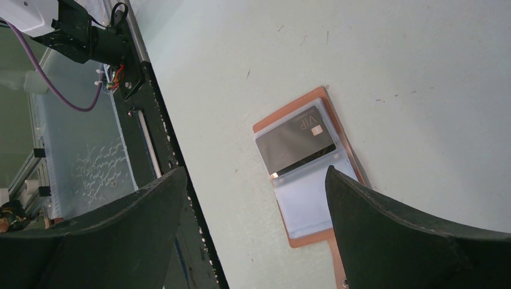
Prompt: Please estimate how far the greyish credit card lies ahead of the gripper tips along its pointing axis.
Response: 11 centimetres.

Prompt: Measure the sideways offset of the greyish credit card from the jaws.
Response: Right: 5 centimetres.

